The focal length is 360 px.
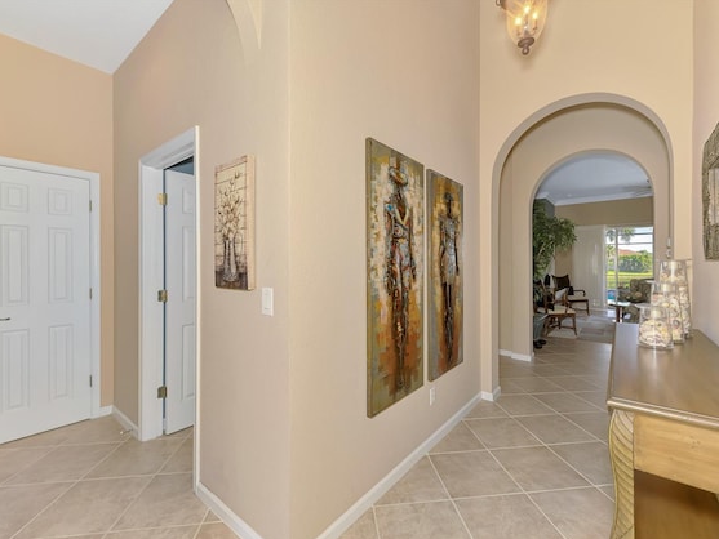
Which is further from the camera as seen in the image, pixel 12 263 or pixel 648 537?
pixel 12 263

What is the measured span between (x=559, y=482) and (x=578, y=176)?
21.7ft

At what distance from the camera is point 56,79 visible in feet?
10.1

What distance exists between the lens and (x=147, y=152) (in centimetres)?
272

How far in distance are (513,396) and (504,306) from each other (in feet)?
5.59

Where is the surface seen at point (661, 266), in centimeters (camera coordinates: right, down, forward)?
(167, -2, 194)

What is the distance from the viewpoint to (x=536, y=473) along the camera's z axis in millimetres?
2237

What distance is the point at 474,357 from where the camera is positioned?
328 centimetres

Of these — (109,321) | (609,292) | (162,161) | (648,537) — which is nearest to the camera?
(648,537)

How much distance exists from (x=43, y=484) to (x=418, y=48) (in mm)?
3658

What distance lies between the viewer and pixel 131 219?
3.01 m

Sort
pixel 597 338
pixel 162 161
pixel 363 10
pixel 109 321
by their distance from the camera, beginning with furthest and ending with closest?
1. pixel 597 338
2. pixel 109 321
3. pixel 162 161
4. pixel 363 10

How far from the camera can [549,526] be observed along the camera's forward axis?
1.78m

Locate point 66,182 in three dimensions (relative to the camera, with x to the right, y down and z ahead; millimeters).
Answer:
(-2476, -739, 3104)

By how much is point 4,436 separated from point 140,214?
1.97 m

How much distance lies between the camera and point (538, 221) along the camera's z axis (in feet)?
19.0

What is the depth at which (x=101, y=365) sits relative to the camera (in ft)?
10.8

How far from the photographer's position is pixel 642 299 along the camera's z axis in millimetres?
7351

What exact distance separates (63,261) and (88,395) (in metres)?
1.18

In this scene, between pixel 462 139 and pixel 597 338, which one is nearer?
pixel 462 139

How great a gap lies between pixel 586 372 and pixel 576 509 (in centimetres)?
284

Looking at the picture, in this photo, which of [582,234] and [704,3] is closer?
[704,3]

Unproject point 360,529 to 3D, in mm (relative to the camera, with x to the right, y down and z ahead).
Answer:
(9, 1296, 1790)
